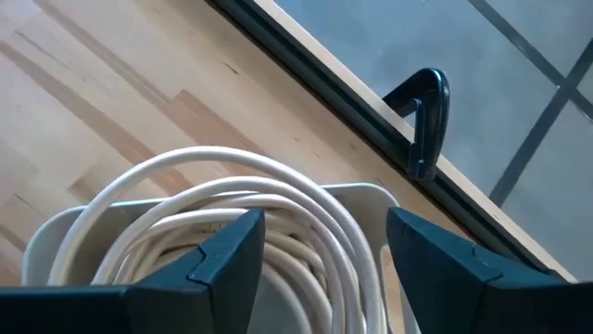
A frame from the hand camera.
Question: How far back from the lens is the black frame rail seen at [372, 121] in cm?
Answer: ~25.9 centimeters

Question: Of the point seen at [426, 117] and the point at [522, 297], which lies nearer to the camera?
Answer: the point at [522, 297]

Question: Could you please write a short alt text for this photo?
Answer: A coiled white cable or tube sits in a pale bin on a wooden surface, seen between dark gripper fingers.

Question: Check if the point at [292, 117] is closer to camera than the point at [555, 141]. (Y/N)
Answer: Y

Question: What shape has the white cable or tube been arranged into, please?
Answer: Round, overlapping loops

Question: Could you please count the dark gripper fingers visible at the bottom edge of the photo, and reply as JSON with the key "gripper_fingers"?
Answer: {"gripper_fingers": 2}

